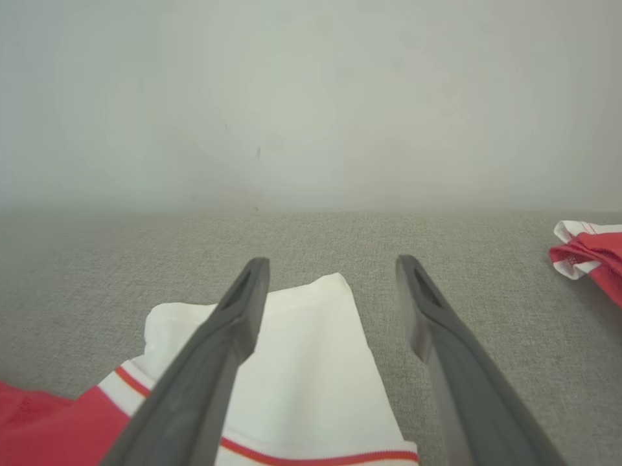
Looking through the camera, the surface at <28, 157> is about 51.4 cm away.
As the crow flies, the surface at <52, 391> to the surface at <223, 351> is 17.7 cm.
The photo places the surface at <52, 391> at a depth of 18.4 cm.
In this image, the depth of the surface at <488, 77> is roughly 33.8 cm.
